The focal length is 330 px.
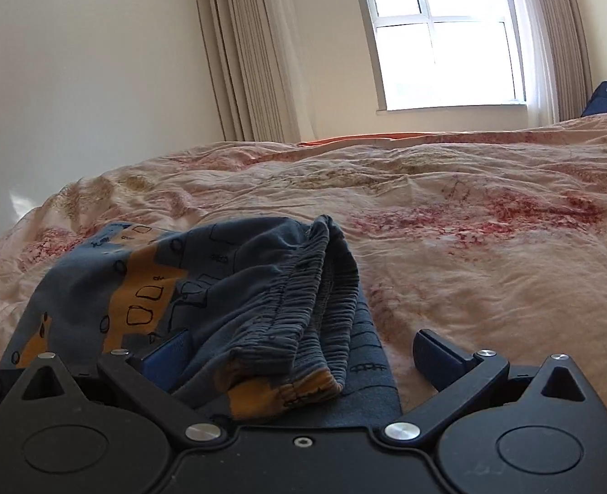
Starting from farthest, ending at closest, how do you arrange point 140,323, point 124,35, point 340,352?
1. point 124,35
2. point 140,323
3. point 340,352

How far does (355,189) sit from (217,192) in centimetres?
22.2

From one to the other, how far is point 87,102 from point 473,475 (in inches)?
81.26

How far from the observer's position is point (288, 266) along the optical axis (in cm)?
16.6

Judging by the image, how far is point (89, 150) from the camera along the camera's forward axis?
5.022 ft

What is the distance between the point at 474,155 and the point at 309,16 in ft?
8.749

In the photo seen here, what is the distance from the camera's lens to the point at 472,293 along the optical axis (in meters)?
0.173

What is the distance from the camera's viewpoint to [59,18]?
1.162 m

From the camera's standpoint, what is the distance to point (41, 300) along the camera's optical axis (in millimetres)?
175

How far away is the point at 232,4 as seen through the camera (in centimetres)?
232.8

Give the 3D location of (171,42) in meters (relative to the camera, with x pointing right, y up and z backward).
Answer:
(-1.016, 1.581, -2.147)

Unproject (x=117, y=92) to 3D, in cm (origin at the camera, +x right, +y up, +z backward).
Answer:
(-113.0, 94.8, -169.5)

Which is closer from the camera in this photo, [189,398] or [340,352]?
[189,398]

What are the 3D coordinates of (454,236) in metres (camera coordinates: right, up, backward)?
(0.114, 0.008, -0.240)

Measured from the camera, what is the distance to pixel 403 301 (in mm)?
185

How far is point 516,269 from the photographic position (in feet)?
0.578

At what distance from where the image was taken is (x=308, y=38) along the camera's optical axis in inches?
96.57

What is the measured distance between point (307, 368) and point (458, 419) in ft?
0.231

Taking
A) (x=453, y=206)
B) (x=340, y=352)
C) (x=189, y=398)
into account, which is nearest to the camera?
(x=189, y=398)

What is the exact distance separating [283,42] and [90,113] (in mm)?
1625

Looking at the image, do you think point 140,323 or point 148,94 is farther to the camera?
point 148,94

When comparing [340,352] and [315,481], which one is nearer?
[315,481]

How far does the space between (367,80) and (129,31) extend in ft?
6.089
